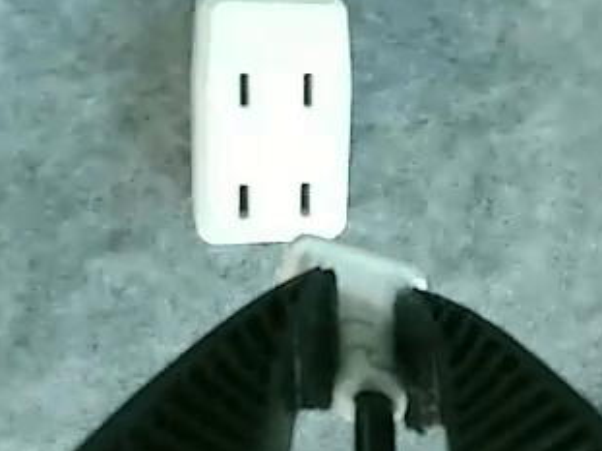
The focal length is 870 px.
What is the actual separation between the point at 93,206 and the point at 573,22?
109 mm

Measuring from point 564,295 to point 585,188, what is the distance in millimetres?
28

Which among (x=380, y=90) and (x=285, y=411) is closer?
(x=285, y=411)

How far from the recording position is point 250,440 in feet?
0.327

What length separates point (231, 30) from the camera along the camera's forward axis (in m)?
0.154

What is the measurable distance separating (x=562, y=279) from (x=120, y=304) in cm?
10.3

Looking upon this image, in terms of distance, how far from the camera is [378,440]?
0.115 m

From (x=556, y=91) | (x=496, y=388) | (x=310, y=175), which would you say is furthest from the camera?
(x=556, y=91)

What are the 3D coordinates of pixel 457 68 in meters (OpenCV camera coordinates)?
(0.034, -0.034, 0.184)

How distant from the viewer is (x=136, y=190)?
0.182 meters

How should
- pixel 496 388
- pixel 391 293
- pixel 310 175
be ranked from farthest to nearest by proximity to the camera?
pixel 310 175 > pixel 391 293 > pixel 496 388

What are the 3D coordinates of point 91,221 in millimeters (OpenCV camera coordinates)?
(-41, -1, 183)

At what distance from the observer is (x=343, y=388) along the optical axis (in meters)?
0.123

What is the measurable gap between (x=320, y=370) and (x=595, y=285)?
0.118m

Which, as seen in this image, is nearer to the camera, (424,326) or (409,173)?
(424,326)

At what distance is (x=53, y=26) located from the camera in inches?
6.54

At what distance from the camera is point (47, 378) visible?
194 millimetres

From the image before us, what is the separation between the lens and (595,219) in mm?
207

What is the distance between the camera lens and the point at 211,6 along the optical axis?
0.153 metres

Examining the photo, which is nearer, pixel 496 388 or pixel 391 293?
pixel 496 388

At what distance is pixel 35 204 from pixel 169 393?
8.7 cm

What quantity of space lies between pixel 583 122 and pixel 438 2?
47 millimetres

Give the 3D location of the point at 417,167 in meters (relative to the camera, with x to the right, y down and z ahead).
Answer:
(0.025, -0.013, 0.191)
